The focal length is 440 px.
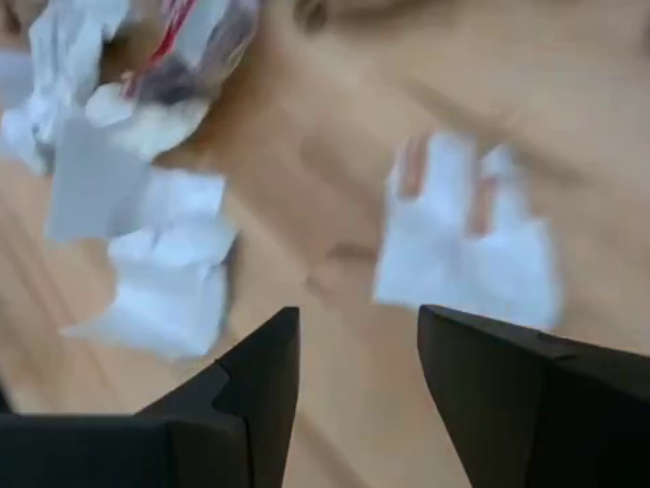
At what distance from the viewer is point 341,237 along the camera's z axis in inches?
8.72

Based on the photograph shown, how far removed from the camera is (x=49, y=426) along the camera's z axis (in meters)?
0.04

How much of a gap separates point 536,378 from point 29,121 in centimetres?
30.7

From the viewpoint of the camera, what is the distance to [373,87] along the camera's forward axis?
22.6cm

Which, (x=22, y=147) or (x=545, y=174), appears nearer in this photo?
(x=545, y=174)

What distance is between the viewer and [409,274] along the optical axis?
0.20m

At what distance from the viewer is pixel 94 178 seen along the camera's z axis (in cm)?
22.2

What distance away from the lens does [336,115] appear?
23.0 cm

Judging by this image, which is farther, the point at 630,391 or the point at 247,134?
the point at 247,134

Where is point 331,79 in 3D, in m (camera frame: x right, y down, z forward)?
(0.003, -0.088, 0.233)

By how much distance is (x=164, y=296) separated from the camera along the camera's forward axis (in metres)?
0.23

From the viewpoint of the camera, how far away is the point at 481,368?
75 millimetres

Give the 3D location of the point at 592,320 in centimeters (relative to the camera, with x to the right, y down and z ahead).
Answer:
(11.4, 3.3, 18.7)

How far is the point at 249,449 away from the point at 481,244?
148 millimetres

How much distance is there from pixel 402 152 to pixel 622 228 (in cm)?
9.9

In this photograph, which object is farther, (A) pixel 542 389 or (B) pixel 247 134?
(B) pixel 247 134

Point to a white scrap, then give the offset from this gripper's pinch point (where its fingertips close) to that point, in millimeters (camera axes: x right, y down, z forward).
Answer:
[465, 244], offset (52, -19, 81)

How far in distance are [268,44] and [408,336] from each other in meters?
0.18
